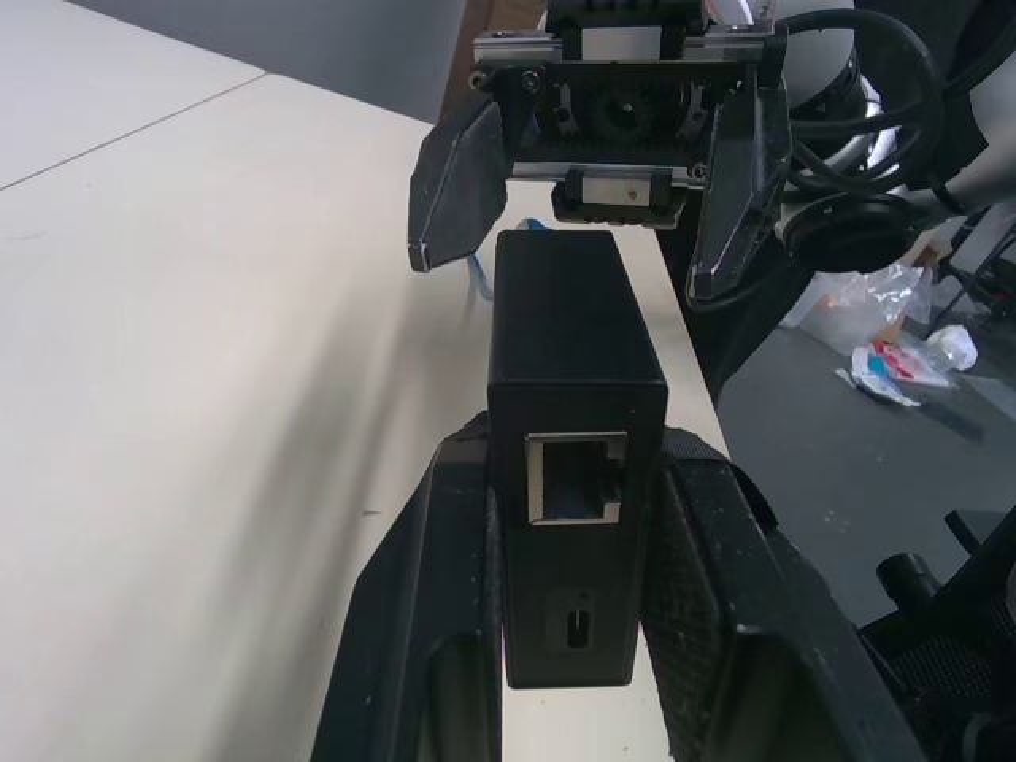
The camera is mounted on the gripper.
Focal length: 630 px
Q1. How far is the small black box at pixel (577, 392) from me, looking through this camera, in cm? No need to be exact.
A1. Looks like 7cm.

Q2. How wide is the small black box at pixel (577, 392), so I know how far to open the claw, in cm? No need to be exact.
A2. About 2cm.

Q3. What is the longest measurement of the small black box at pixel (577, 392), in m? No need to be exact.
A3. Looks like 0.07m.

